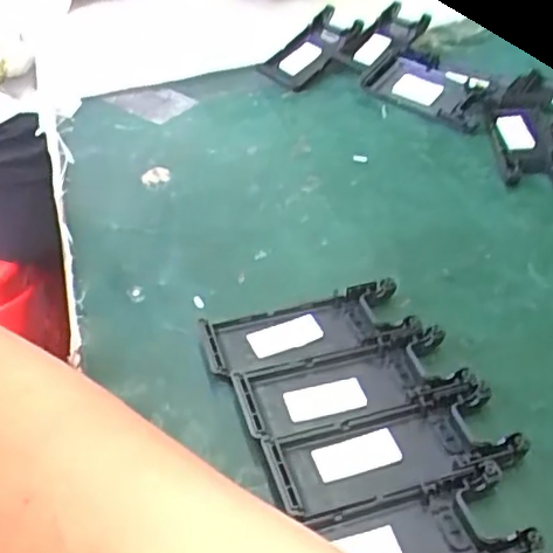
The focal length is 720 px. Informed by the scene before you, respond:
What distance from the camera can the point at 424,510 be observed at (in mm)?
288

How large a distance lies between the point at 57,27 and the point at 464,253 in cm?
46.7

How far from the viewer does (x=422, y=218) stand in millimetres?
422

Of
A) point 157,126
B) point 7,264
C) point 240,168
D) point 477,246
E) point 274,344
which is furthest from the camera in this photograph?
point 7,264

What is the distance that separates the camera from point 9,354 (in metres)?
0.288

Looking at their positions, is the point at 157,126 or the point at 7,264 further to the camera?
the point at 7,264

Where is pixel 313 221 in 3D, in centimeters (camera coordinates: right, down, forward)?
(2.2, -3.3, 43.5)

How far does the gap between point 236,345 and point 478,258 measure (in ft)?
0.456

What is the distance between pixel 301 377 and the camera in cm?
34.0

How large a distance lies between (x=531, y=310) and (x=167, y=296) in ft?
0.611

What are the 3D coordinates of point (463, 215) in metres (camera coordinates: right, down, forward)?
(0.107, -0.035, 0.419)

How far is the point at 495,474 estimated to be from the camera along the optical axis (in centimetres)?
29.1

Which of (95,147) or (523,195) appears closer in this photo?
(523,195)

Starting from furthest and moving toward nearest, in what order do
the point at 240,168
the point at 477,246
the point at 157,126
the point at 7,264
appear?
the point at 7,264, the point at 157,126, the point at 240,168, the point at 477,246

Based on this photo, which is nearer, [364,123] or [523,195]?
[523,195]

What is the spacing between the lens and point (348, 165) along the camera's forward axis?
0.468 meters

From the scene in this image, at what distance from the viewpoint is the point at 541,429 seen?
1.038 ft

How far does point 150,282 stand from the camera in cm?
39.0

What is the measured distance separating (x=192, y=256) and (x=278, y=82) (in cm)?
20.0

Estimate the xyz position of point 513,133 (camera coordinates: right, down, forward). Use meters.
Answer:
(0.157, -0.094, 0.483)

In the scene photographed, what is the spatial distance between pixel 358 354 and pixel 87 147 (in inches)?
10.67

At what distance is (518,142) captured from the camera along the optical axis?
0.479m

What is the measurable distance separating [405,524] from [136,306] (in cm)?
18.1
